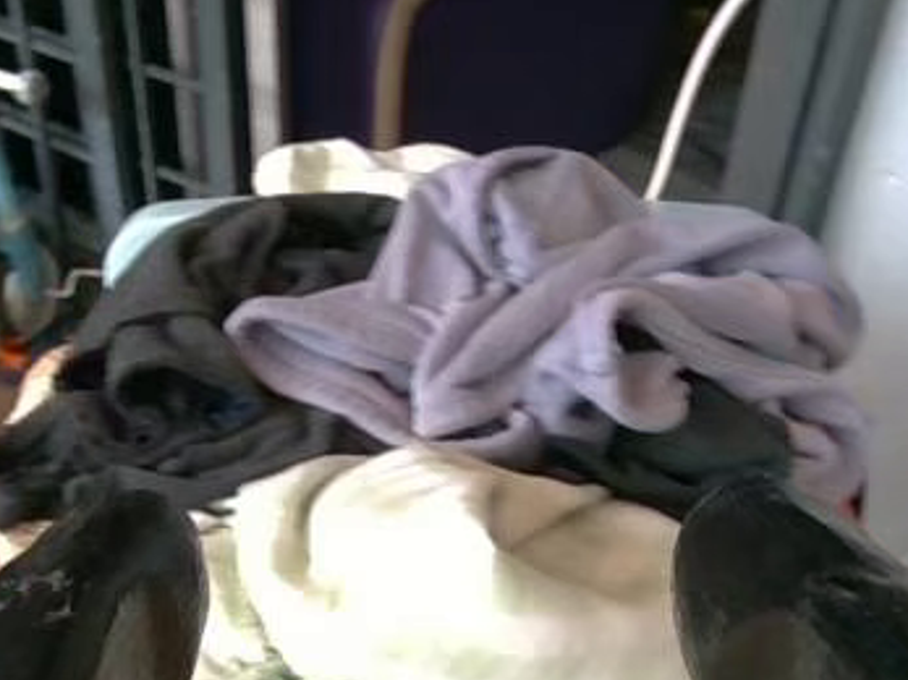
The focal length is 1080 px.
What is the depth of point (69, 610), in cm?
7.4
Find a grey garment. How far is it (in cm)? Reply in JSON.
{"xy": [532, 309], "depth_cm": 38.3}
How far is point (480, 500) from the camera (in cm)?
27.1
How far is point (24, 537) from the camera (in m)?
0.419
